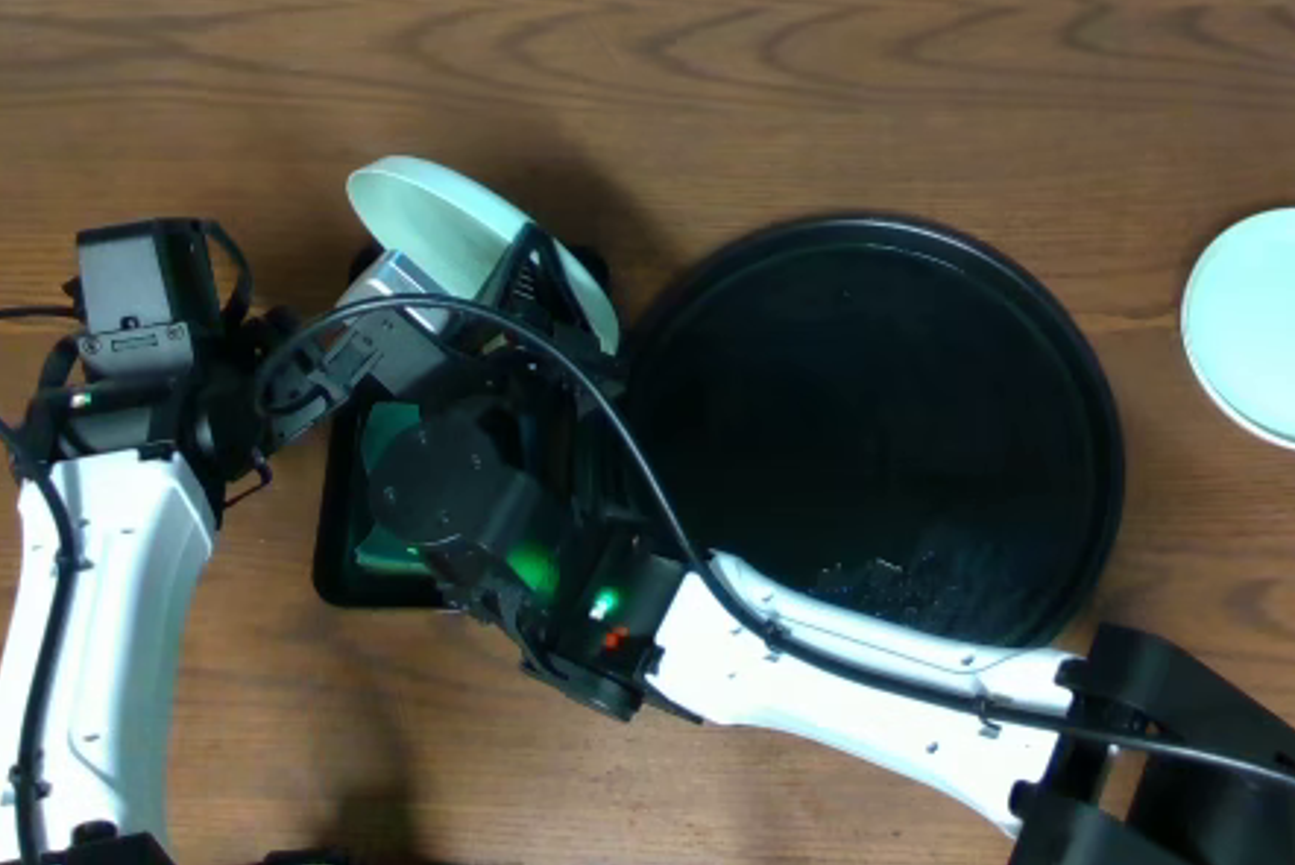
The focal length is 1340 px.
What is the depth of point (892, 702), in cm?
49.2
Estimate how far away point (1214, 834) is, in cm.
46.6
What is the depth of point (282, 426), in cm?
74.5
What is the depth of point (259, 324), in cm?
73.9
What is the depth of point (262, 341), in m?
0.74
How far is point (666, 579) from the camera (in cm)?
57.9
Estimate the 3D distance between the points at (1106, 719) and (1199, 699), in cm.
3.7
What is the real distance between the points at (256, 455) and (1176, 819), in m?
0.51
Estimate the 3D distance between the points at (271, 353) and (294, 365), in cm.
1.4
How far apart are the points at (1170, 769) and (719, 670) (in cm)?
17.4
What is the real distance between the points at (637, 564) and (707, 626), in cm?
5.3
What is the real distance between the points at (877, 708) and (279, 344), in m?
0.41
